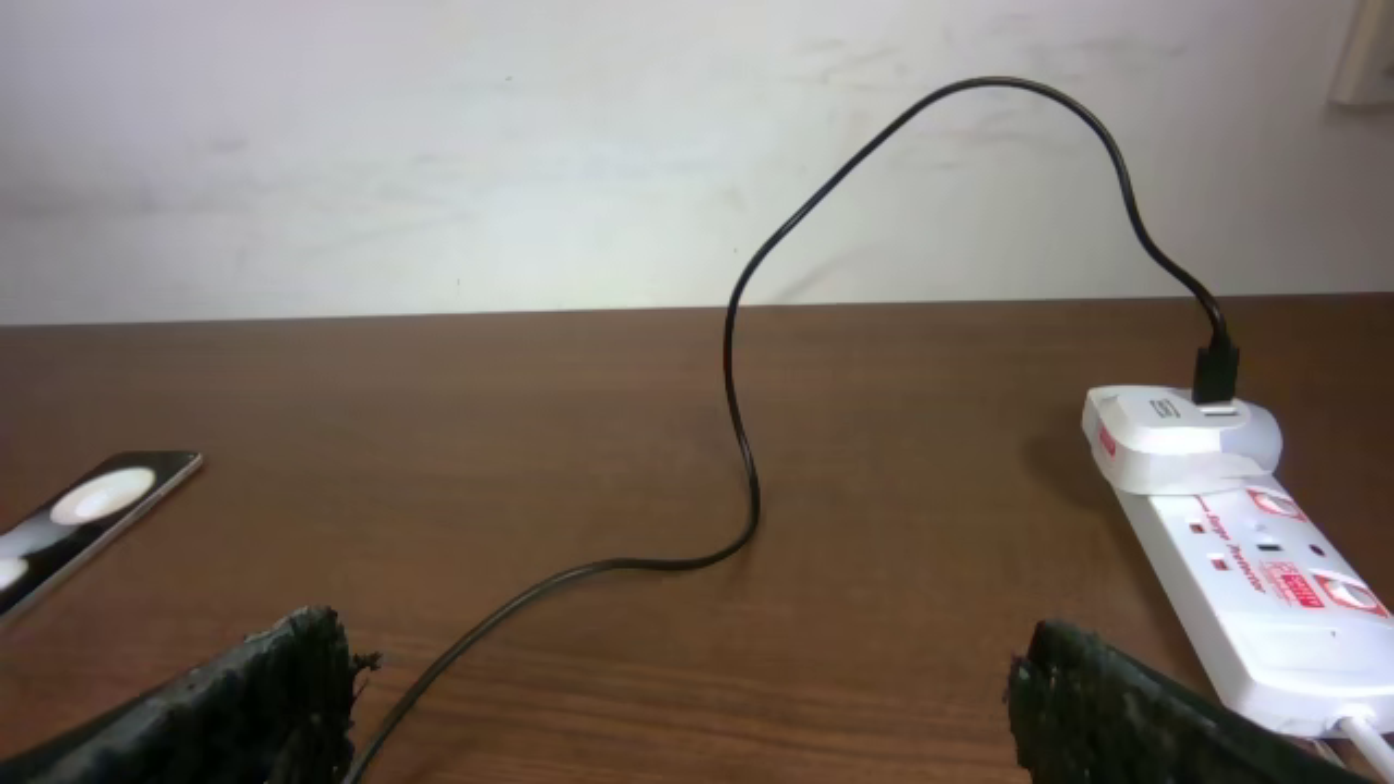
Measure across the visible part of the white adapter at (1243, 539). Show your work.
Real size ≈ 15.3 cm
Edges: (1163, 387), (1346, 734)
Size in the image = √((1346 - 1163)² + (734 - 387)²) = 392 px
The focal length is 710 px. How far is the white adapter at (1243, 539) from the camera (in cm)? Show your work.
Depth = focal length × real size / size in the image = 710 × 15.3 / 392 = 27.7 cm
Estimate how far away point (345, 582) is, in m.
0.367
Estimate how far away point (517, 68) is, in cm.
56.4
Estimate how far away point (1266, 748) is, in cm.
6.1
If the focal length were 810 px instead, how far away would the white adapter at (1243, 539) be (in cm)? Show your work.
Depth = focal length × real size / size in the image = 810 × 15.3 / 392 = 31.6 cm
